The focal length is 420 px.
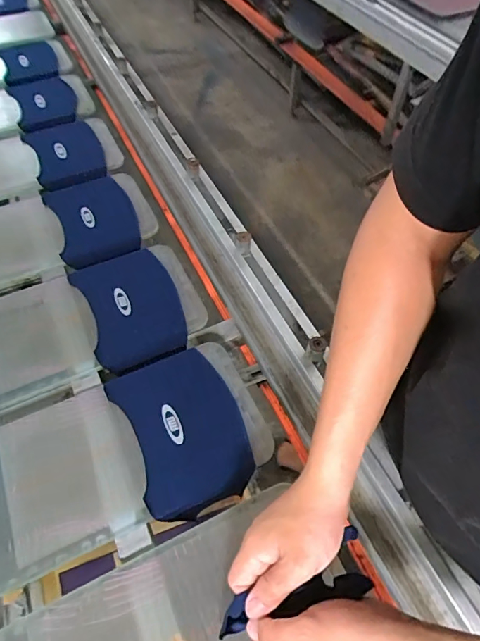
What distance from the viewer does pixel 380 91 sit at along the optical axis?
7.702ft

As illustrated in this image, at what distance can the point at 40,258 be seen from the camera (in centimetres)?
73.1

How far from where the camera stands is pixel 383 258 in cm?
35.7

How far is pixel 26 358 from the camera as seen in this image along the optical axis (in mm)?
629

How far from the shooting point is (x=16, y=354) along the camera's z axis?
63.3 cm

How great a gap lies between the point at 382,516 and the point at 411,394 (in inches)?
8.95

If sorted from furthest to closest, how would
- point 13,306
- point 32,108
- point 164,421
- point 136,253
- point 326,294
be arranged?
point 326,294 → point 32,108 → point 136,253 → point 13,306 → point 164,421

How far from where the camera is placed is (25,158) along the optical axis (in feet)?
2.931

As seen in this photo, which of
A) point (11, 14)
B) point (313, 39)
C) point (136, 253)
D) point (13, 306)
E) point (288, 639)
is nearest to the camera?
point (288, 639)

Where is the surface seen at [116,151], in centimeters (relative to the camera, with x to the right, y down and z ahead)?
(-26.6, -36.5, 90.9)

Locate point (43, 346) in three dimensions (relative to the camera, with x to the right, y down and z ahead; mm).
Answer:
(-301, 40, 645)

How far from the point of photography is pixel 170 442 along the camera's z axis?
0.558 metres

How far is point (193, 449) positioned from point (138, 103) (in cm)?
81.5

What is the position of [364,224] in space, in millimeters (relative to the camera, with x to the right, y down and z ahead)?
(110, -84, 370)

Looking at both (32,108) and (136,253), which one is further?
(32,108)

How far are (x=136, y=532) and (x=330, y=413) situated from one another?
0.967ft

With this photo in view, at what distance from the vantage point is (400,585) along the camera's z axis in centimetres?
46.5

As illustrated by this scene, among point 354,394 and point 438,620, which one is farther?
point 438,620

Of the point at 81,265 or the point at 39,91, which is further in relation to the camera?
the point at 39,91

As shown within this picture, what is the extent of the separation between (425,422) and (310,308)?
52.74 inches

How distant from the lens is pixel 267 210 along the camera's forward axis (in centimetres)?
201.4

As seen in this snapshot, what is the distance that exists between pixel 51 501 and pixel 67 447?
6.5 centimetres

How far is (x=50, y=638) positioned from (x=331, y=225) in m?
1.921
